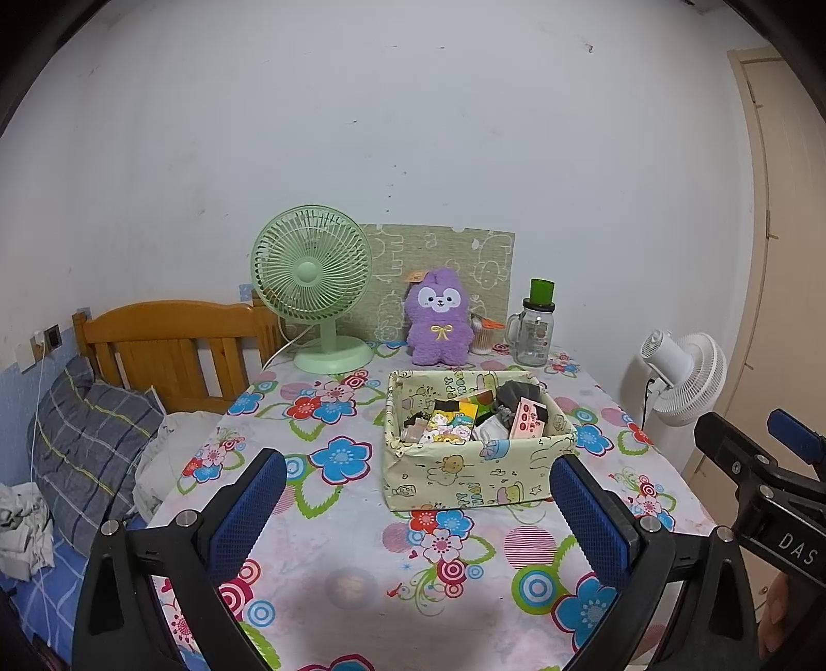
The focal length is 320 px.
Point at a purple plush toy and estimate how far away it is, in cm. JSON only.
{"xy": [439, 318], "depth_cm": 65.9}
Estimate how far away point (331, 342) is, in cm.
66.6
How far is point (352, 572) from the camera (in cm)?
24.9
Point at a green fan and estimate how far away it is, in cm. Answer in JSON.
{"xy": [313, 289], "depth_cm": 51.3}
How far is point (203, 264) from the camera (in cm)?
68.5
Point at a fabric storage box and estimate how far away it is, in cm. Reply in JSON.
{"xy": [480, 478], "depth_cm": 30.0}
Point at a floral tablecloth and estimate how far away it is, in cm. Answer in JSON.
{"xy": [362, 558], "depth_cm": 26.5}
